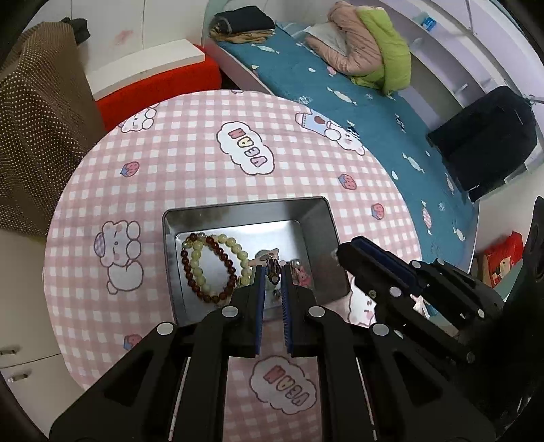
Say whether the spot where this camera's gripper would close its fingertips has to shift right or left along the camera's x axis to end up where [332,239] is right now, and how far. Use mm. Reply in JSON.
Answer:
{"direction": "right", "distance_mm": 55}

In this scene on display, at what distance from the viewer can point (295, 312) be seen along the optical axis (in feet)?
0.257

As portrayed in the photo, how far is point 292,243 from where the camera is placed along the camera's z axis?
0.236 meters

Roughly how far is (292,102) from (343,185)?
17.2 cm

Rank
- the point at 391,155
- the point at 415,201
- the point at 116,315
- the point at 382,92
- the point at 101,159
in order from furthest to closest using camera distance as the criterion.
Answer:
1. the point at 382,92
2. the point at 391,155
3. the point at 415,201
4. the point at 101,159
5. the point at 116,315

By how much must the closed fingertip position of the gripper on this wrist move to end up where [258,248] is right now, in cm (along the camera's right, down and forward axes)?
(-1.5, -0.3, 9.2)

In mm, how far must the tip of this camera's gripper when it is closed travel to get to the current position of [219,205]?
66

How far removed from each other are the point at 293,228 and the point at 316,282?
6.8 centimetres

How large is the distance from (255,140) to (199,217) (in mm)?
152

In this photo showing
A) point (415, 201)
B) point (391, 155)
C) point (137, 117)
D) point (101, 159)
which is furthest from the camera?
point (391, 155)

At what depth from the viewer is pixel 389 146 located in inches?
33.25

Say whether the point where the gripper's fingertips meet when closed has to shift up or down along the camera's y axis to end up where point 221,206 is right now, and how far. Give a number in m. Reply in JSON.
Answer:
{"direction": "up", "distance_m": 0.045}

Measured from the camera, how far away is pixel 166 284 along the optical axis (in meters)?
0.184

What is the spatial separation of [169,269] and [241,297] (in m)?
0.079

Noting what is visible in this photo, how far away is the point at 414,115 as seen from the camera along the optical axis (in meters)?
1.149

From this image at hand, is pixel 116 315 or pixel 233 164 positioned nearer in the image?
pixel 116 315

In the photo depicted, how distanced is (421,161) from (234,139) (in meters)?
1.119

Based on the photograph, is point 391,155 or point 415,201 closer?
point 415,201

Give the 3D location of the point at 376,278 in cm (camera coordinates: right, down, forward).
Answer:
(5.9, 3.4, 10.4)

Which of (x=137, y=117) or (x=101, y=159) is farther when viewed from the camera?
(x=137, y=117)

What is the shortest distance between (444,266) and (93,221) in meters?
0.334

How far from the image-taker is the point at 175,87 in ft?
2.681

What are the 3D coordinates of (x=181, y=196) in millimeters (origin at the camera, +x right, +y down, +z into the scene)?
(-102, -25, 217)

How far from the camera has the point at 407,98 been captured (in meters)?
1.192

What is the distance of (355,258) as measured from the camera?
0.120m

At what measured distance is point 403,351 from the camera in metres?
0.051

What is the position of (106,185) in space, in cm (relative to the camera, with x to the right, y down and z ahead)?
(-20.1, -4.1, 19.2)
